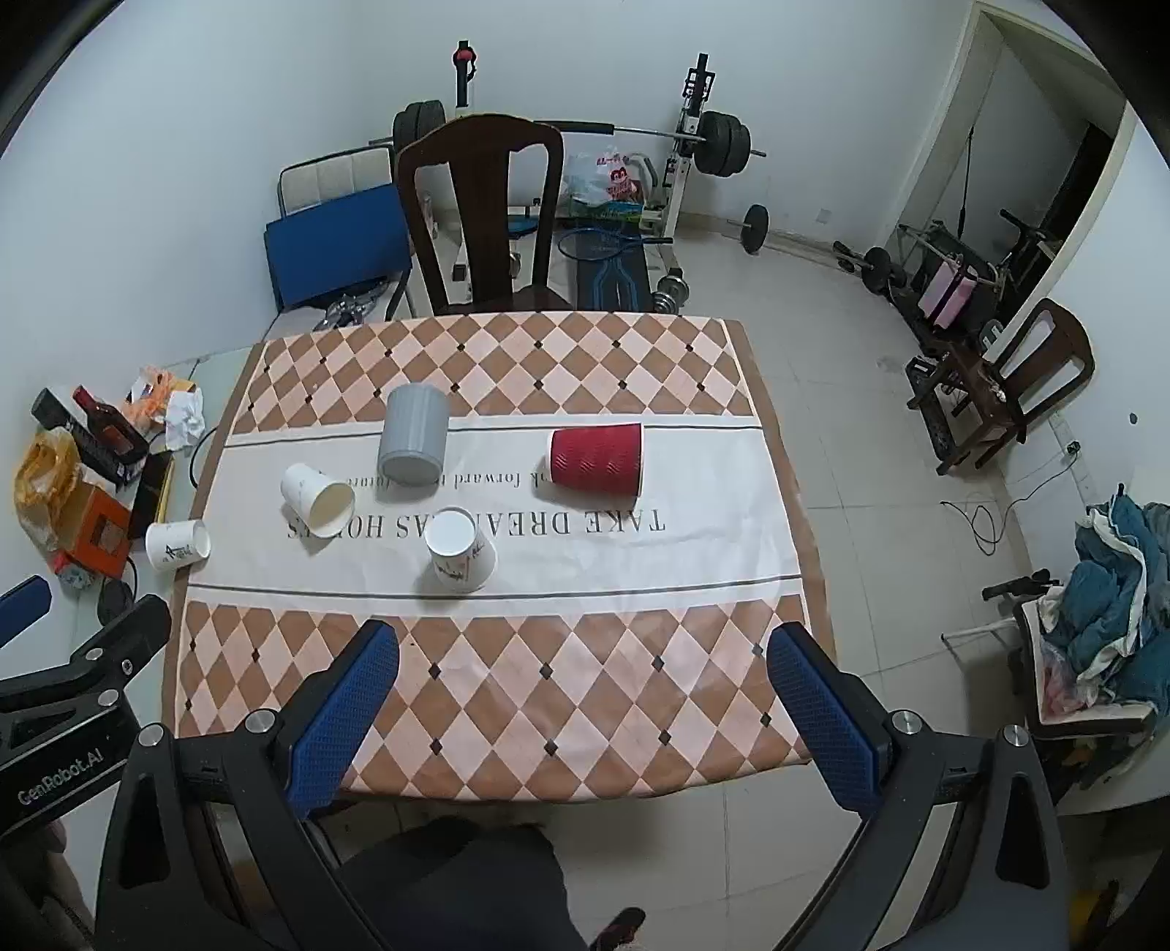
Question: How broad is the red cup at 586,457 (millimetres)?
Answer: About 103 millimetres, judging by the image.

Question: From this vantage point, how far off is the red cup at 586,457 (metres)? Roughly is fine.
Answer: Depth: 0.50 metres.

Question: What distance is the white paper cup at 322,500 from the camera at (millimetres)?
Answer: 464 millimetres or so.

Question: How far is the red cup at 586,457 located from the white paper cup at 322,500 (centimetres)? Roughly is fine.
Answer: Close to 31 centimetres.

